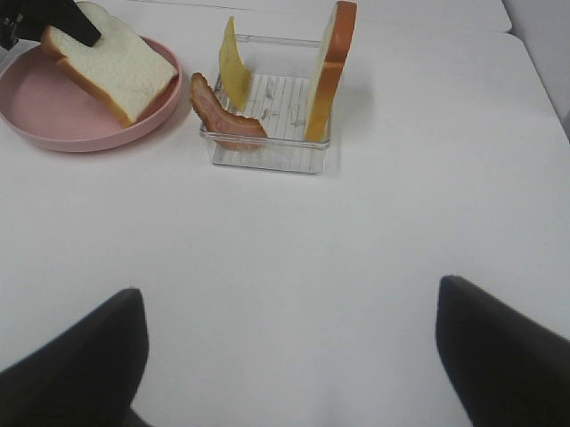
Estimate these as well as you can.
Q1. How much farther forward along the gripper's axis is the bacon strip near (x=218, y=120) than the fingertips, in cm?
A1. The bacon strip near (x=218, y=120): 36.6cm.

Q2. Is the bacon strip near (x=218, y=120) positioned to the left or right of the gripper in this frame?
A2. That's left.

